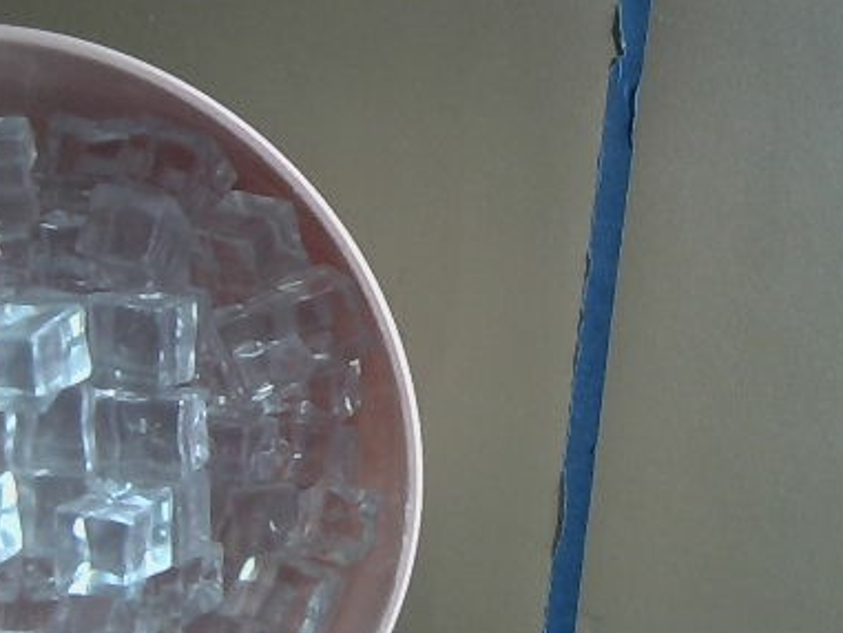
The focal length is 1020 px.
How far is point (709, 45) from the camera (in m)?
0.321
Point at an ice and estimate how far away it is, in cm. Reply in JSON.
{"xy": [27, 350], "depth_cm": 27.4}
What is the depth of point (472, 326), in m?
0.330
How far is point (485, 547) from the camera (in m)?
0.339
